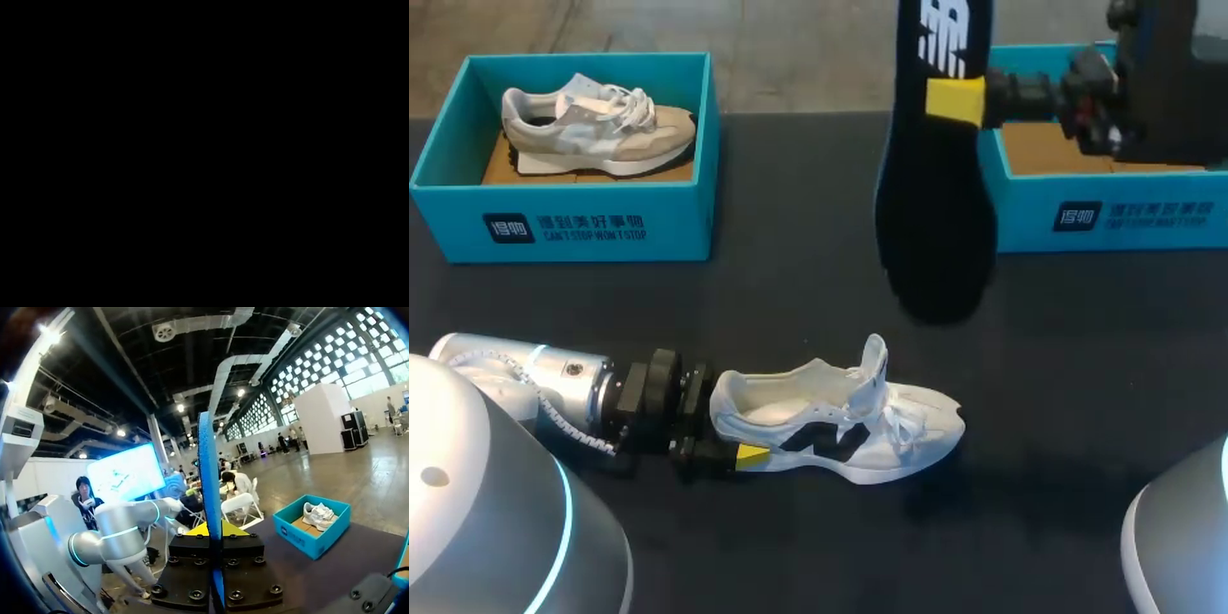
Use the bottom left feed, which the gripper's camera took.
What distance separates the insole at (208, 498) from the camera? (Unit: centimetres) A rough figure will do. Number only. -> 8
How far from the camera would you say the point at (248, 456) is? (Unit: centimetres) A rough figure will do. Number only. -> 728
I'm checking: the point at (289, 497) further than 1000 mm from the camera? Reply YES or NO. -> YES
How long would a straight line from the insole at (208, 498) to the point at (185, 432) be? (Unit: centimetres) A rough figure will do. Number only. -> 767
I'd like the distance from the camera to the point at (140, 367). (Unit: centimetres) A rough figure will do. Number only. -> 379
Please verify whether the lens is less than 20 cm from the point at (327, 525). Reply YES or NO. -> NO
